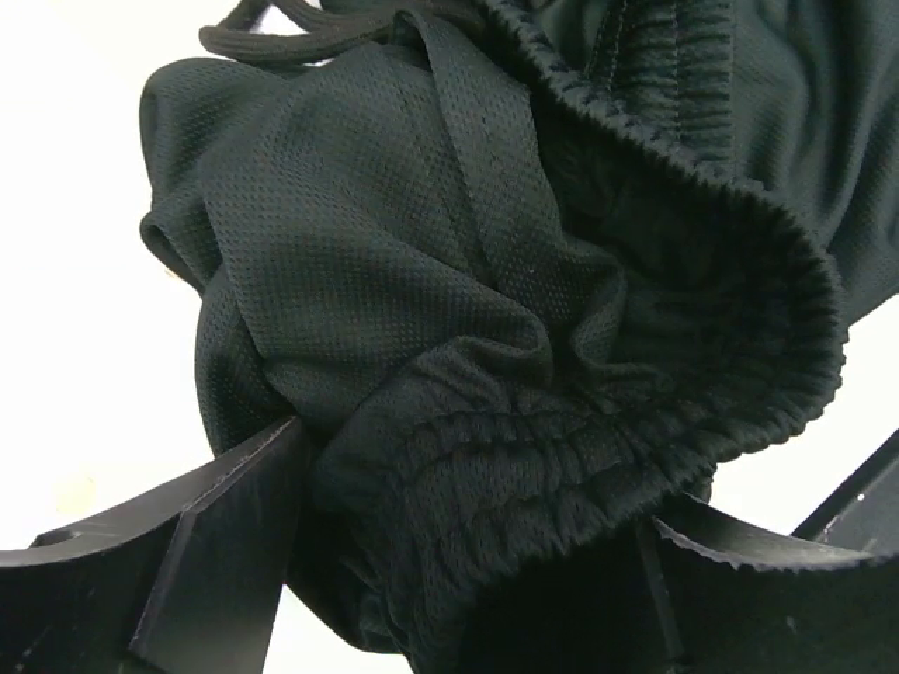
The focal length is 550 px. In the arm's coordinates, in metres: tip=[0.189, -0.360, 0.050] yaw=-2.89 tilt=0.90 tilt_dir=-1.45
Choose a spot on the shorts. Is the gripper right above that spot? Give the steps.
Shorts: pixel (476, 350)
Spot straight below the gripper: (428, 431)
Gap right in the image ≈ 0.005 m
Gap up in the image ≈ 0.020 m
Image right, in the arm's axes = (cos(yaw), sin(yaw)) = (cos(-2.89), sin(-2.89)) = (-0.969, -0.249)
Image up, in the arm's axes = (-sin(yaw), cos(yaw)) = (0.249, -0.969)
Move = gap right × image right + gap up × image up = 0.005 × (-0.969, -0.249) + 0.020 × (0.249, -0.969) = (0.000, -0.021) m
Goal = tip + move = (0.189, -0.360) + (0.000, -0.021) = (0.189, -0.381) m
Distance to move = √(0.000² + (-0.021)²) = 0.021 m
Lined up (within 0.02 m)? 0.021 ≥ 0.02, so no
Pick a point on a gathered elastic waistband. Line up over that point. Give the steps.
Gathered elastic waistband: pixel (676, 350)
Spot straight below the gripper: (428, 431)
Gap right in the image ≈ 0.050 m
Gap up in the image ≈ 0.021 m
Image right, in the arm's axes = (cos(yaw), sin(yaw)) = (cos(-2.89), sin(-2.89)) = (-0.969, -0.249)
Image up, in the arm's axes = (-sin(yaw), cos(yaw)) = (0.249, -0.969)
Move = gap right × image right + gap up × image up = 0.050 × (-0.969, -0.249) + 0.021 × (0.249, -0.969) = (-0.043, -0.033) m
Goal = tip + move = (0.189, -0.360) + (-0.043, -0.033) = (0.146, -0.393) m
Distance to move = √((-0.043)² + (-0.033)²) = 0.054 m
Lined up already (within 0.02 m)? 0.054 ≥ 0.02, so no
